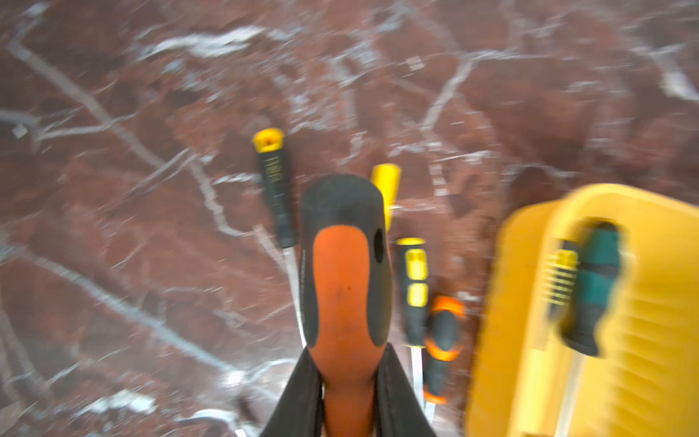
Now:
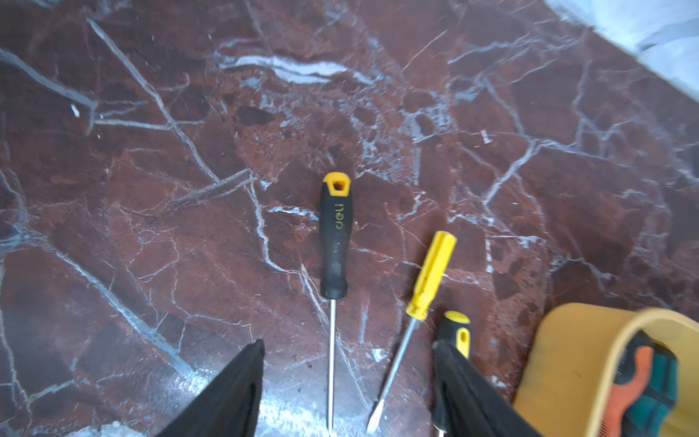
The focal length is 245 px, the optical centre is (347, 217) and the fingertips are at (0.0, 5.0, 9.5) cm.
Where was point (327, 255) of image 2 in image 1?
[272, 209]
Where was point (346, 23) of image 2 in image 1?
out of view
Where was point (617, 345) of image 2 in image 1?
[551, 227]
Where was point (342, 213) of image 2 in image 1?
[275, 166]
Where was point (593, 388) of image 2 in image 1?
[534, 273]
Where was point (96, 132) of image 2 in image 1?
[44, 146]
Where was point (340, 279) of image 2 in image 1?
[289, 228]
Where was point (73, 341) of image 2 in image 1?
[70, 330]
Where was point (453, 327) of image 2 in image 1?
[402, 250]
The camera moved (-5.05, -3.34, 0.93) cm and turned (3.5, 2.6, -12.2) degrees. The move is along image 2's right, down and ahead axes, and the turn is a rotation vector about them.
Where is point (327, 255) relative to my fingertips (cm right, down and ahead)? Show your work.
In image 1: (272, 209)
Lens distortion: small
With the camera's turn undone = (272, 209) rotated by (-3.5, -2.6, 12.2) degrees = (262, 207)
Disparity in x = 262 − 327 = -65 px
Pixels from centre = 262 − 347 = -85 px
Depth = (focal length × move right − pixels from centre × move ahead) ÷ disparity = (245 × (-5.05) − (-85) × 0.93) ÷ (-65) = (-1237.25 − (-79.05)) ÷ (-65) = -1158.2 ÷ (-65) = 17.8 cm
Right of the camera ≈ -1.4 cm
Down from the camera ≈ 2.6 cm
From the fingertips = (right, down, depth) − fingertips = (-1.4, 2.6, 17.8) − (0.0, 5.0, 9.5) = (-1.4, -2.4, 8.3) cm
If I closed now, would that point be between the fingertips? no
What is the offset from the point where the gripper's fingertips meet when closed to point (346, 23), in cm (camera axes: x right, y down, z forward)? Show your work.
In image 1: out of view, so can't triangulate
Depth ≈ 21.1 cm
Right of the camera ≈ -0.1 cm
Down from the camera ≈ -15.7 cm
From the fingertips = (right, down, depth) − fingertips = (-0.1, -15.7, 21.1) − (0.0, 5.0, 9.5) = (-0.1, -20.7, 11.6) cm
If I closed now, would that point be between the fingertips? no
